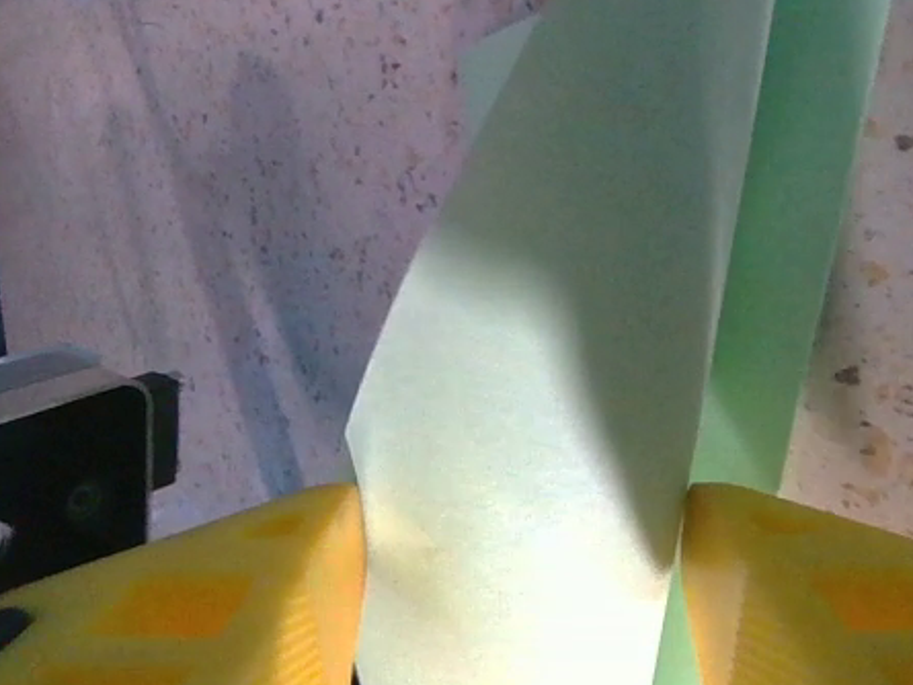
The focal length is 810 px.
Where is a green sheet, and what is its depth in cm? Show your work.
Position in the image: (532, 425)
Edges: (454, 189), (819, 306)
Span in pixels = √((819 − 454)² + (306 − 189)²) = 383 px
Physical span ≈ 4.3 cm
Distance = focal length × physical span ÷ span in pixels = 810 × 4.3 ÷ 383 = 9.1 cm
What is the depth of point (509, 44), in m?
0.126
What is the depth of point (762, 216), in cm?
9.0
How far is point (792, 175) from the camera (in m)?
0.088
